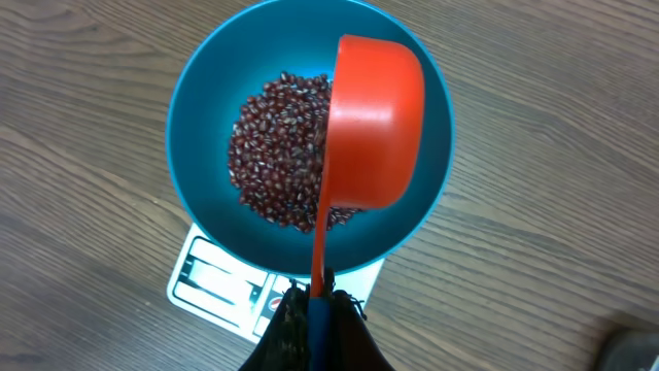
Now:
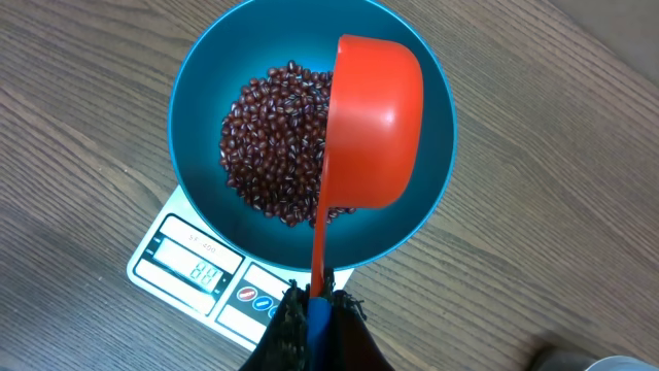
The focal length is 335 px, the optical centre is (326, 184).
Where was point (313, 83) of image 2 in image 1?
[308, 90]
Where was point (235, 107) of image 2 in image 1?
[236, 127]
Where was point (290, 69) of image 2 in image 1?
[284, 80]
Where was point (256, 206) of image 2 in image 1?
[270, 218]
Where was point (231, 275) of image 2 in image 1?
[260, 288]
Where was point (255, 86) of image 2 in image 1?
[253, 103]
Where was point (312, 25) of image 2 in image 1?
[293, 33]
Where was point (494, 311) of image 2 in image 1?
[546, 295]
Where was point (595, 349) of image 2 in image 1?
out of view
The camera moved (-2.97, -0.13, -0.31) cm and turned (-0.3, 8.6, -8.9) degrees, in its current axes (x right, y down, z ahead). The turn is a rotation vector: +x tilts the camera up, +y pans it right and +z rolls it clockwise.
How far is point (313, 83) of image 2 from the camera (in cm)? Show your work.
Same point in image 1: (308, 90)
Lens distortion: small
With the camera's turn undone = (308, 90) rotated by (0.3, -8.6, 8.9) degrees = (272, 81)
Shift in x = 272 - 313 = -41 px
Pixels from centre = 272 - 326 = -54 px
Depth = (focal length * move right - pixels from centre * move ahead) / shift = (335 * (-2.97) - (-54) * (-0.31)) / (-41) = (-994.95 - 16.74) / (-41) = -1011.69 / (-41) = 24.7 cm
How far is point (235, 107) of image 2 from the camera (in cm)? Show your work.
Same point in image 1: (236, 127)
Lens distortion: small
With the camera's turn undone = (236, 127) rotated by (0.3, -8.6, 8.9) degrees = (190, 104)
Shift in x = 190 - 235 = -45 px
Pixels from centre = 190 - 326 = -136 px
Depth = (focal length * move right - pixels from centre * move ahead) / shift = (335 * (-2.97) - (-136) * (-0.31)) / (-45) = (-994.95 - 42.16) / (-45) = -1037.11 / (-45) = 23.0 cm
